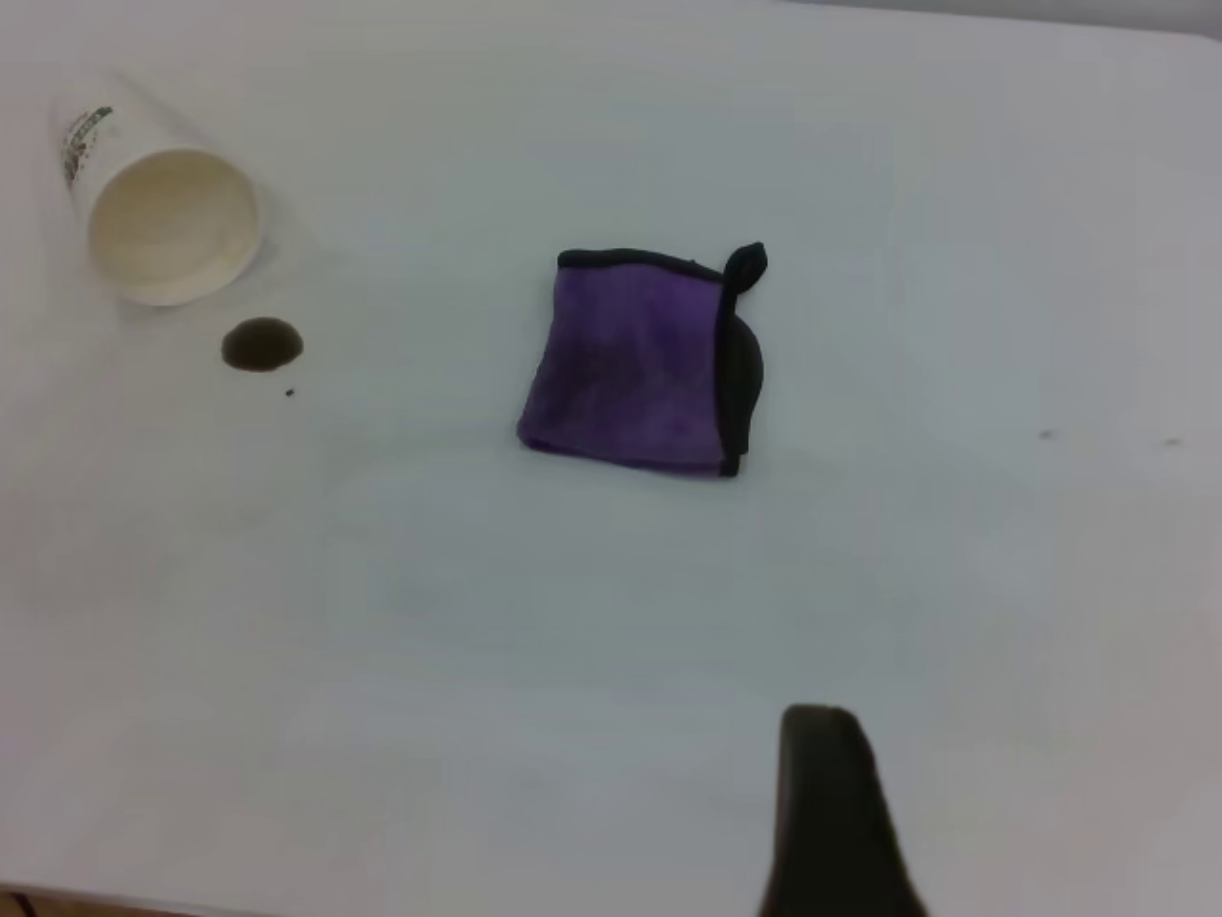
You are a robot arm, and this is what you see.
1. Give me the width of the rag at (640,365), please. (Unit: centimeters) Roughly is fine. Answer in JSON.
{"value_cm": 11}
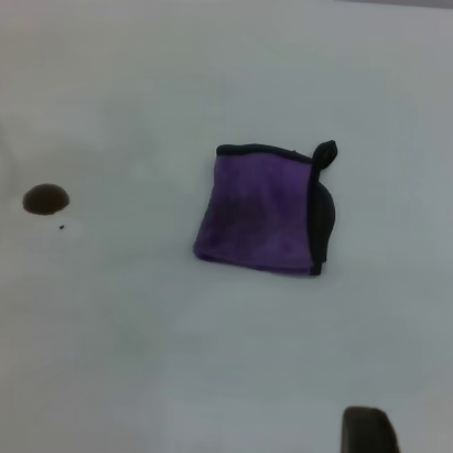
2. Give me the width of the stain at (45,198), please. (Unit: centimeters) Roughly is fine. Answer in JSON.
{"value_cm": 4}
